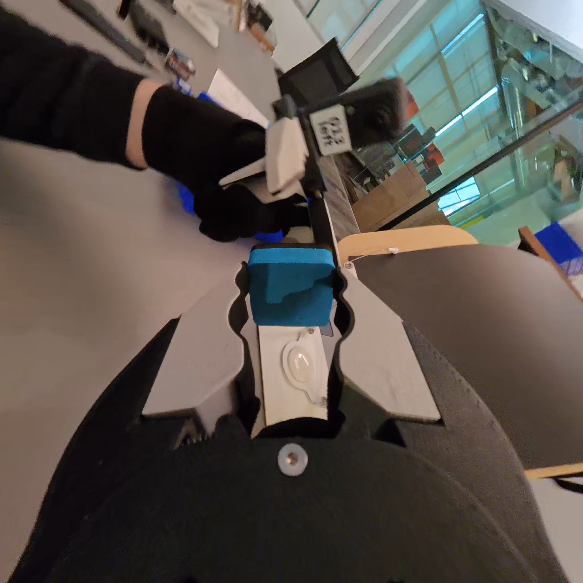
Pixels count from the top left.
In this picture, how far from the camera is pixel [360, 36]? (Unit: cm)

397 cm

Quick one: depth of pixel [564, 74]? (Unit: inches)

118 in

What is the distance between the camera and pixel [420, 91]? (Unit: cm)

447 cm

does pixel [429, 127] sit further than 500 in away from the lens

no

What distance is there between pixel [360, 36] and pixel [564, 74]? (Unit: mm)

2842 mm

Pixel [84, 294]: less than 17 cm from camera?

no

